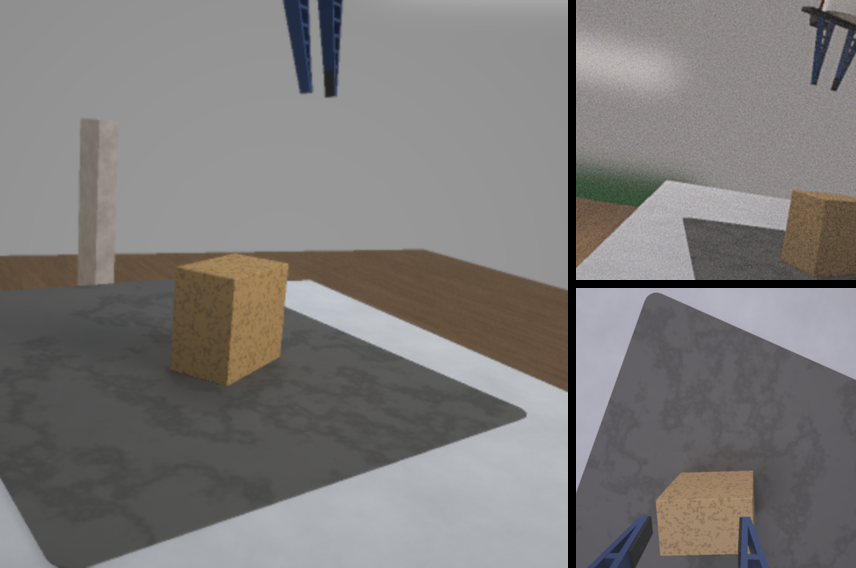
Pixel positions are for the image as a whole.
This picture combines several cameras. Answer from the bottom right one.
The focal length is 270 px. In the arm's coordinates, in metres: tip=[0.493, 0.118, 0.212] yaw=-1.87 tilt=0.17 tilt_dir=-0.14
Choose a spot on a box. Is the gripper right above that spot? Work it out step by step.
Box: pixel (704, 512)
Where the gripper would land: (736, 434)
Error right in the picture ≈ -0.023 m
Error up in the picture ≈ -0.061 m
Picture right, in the arm's axes = (cos(yaw), sin(yaw)) = (cos(-1.87), sin(-1.87)) = (-0.295, -0.956)
Picture up, in the arm's axes = (-sin(yaw), cos(yaw)) = (0.956, -0.295)
Move = error right × picture right + error up × picture up = -0.023 × (-0.295, -0.956) + (-0.061) × (0.956, -0.295) = (-0.052, 0.040) m
Goal = tip + move = (0.493, 0.118) + (-0.052, 0.040) = (0.441, 0.158) m
Length of the move = √((-0.052)² + 0.040²) = 0.066 m
Lined up (within 0.02 m)? 0.066 ≥ 0.02, so no
